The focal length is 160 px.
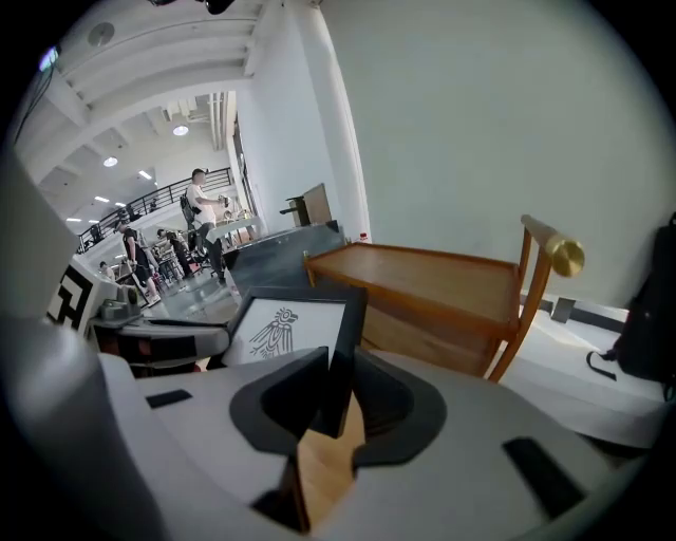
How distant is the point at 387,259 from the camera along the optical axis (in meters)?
0.511

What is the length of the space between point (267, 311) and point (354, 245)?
25.71 inches

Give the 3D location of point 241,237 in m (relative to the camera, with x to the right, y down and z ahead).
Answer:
(-1.572, -0.525, 2.282)

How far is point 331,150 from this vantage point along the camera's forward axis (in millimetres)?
663

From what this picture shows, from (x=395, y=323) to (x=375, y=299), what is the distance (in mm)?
176

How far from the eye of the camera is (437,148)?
456 millimetres

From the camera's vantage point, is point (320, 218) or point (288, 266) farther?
point (320, 218)

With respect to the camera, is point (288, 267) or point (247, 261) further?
point (288, 267)

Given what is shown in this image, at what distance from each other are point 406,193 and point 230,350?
77.2cm

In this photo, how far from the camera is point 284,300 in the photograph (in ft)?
0.473

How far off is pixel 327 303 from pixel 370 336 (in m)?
0.474

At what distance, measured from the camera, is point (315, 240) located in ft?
2.309

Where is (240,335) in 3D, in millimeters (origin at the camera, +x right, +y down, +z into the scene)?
(-104, 68, 144)

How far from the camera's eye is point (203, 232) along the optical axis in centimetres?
193.3

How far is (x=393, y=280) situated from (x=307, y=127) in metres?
0.929

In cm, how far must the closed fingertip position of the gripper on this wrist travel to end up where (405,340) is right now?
47.6

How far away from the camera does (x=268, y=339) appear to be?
0.129 meters

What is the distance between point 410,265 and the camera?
0.425m

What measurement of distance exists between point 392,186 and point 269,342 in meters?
0.773

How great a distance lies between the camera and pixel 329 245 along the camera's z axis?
0.752 m

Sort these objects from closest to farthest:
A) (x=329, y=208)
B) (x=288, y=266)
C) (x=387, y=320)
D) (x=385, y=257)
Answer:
(x=385, y=257) → (x=387, y=320) → (x=288, y=266) → (x=329, y=208)

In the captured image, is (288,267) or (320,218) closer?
(288,267)

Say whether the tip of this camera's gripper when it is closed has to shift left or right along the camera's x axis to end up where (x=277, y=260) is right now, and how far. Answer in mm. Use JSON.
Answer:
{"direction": "left", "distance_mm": 250}

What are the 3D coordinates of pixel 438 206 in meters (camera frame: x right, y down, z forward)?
(0.391, -0.253, 0.553)

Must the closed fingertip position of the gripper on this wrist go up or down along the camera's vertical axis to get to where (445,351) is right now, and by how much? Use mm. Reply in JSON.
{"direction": "down", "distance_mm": 190}

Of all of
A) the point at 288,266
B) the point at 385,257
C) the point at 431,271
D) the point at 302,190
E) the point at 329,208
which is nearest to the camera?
the point at 431,271

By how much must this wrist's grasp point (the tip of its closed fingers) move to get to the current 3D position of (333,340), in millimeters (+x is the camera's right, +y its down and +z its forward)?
(2, 1, 10)
